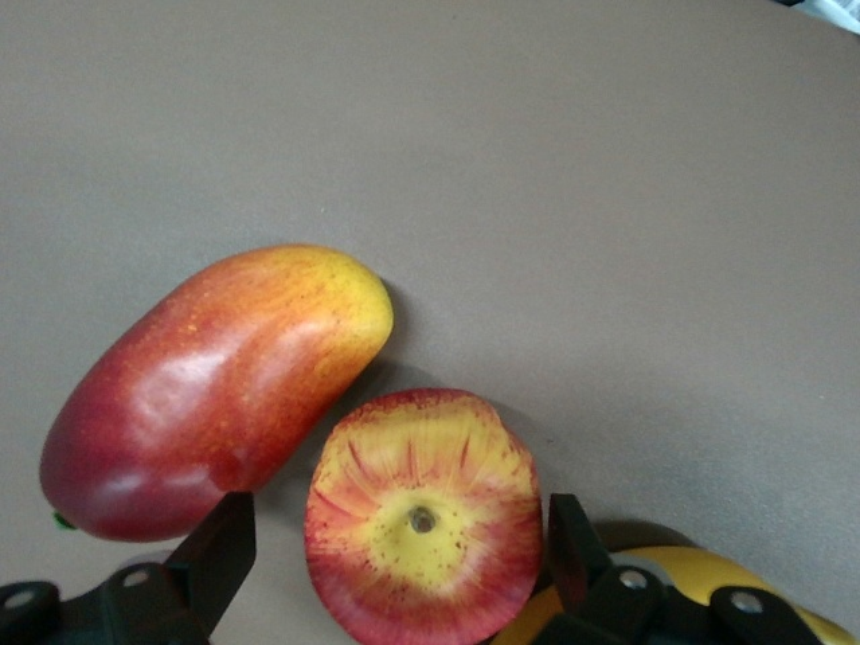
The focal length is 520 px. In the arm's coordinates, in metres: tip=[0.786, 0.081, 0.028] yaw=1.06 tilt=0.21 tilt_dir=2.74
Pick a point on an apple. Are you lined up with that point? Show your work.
Apple: pixel (421, 518)
Where the gripper would land: (401, 525)
Offset right in the image ≈ 0.009 m
Offset up in the image ≈ 0.009 m
Image right, in the arm's axes = (cos(yaw), sin(yaw)) = (cos(1.06), sin(1.06)) = (0.489, 0.872)
Image up, in the arm's axes = (-sin(yaw), cos(yaw)) = (-0.872, 0.489)
Move = offset right × image right + offset up × image up = 0.009 × (0.489, 0.872) + 0.009 × (-0.872, 0.489) = (-0.003, 0.012) m
New position = tip + move = (0.786, 0.081) + (-0.003, 0.012) = (0.783, 0.093) m
Distance to move = √((-0.003)² + 0.012²) = 0.012 m
Lined up (within 0.02 m)? 0.012 < 0.02, so yes
